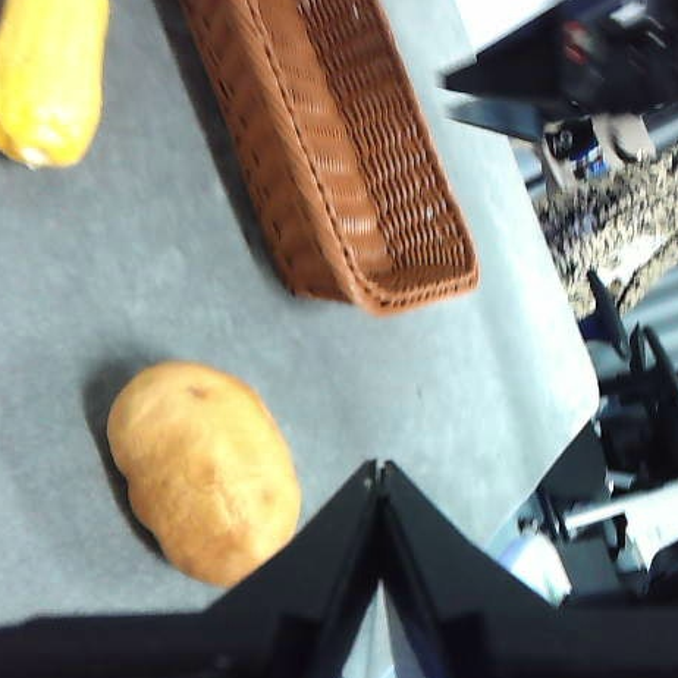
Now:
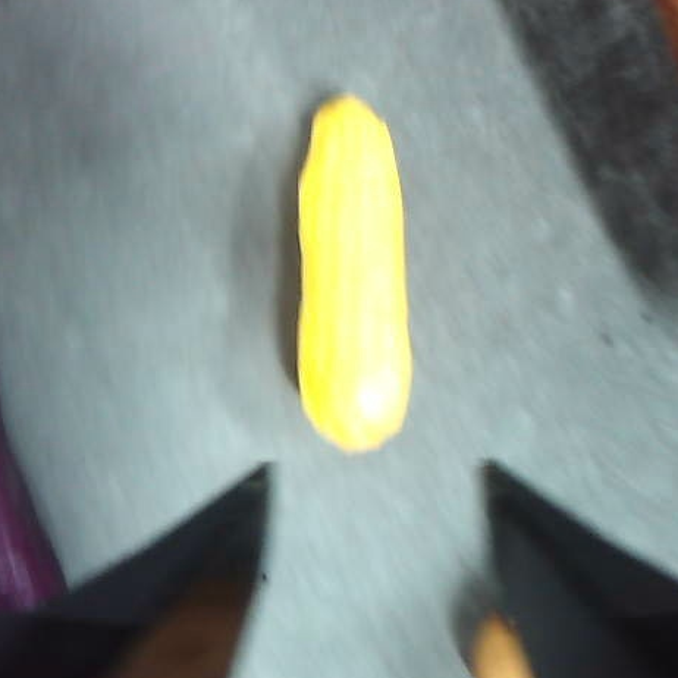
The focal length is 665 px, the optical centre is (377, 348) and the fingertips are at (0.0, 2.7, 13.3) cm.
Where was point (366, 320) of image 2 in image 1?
[72, 47]
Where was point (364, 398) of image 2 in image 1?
[59, 103]
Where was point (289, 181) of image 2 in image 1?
out of view
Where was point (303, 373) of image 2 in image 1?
out of view
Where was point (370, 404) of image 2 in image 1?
[64, 110]
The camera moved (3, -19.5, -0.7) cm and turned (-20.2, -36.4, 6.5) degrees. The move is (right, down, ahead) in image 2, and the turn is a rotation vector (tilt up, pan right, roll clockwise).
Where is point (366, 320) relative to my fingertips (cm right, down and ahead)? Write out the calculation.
In image 1: (72, 47)
Lens distortion: small
With the camera's turn undone = (72, 47) rotated by (20.2, 36.4, -6.5) degrees = (450, -234)
Disparity in y = -234 − 320 = -554 px
Pixels from centre = -234 − 348 = -582 px
Depth = (focal length × move down − pixels from centre × move ahead) ÷ disparity = (665 × (-19.5) − (-582) × (-0.7)) ÷ (-554) = (-12967.5 − 407.4) ÷ (-554) = -13374.9 ÷ (-554) = 24.1 cm
Right of the camera = (x − centre x) × depth ÷ focal length = (366 − 377) × 24.1 ÷ 665 = -0.4 cm
Down from the camera = (y − centre y) × depth ÷ focal length = (320 − 348) × 24.1 ÷ 665 = -1.0 cm
From the fingertips = (right, down, depth) − fingertips = (-0.4, -1.0, 24.1) − (0.0, 2.7, 13.3) = (-0.4, -3.7, 10.8) cm
Between the fingers? no
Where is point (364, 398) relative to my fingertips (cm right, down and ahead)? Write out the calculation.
In image 1: (59, 103)
Lens distortion: small
With the camera's turn undone = (59, 103) rotated by (20.2, 36.4, -6.5) degrees = (449, -155)
Disparity in y = -155 − 398 = -553 px
Pixels from centre = -155 − 348 = -503 px
Depth = (focal length × move down − pixels from centre × move ahead) ÷ disparity = (665 × (-19.5) − (-503) × (-0.7)) ÷ (-553) = (-12967.5 − 352.1) ÷ (-553) = -13319.6 ÷ (-553) = 24.1 cm
Right of the camera = (x − centre x) × depth ÷ focal length = (364 − 377) × 24.1 ÷ 665 = -0.5 cm
Down from the camera = (y − centre y) × depth ÷ focal length = (398 − 348) × 24.1 ÷ 665 = 1.8 cm
From the fingertips = (right, down, depth) − fingertips = (-0.5, 1.8, 24.1) − (0.0, 2.7, 13.3) = (-0.5, -0.9, 10.8) cm
Between the fingers? no
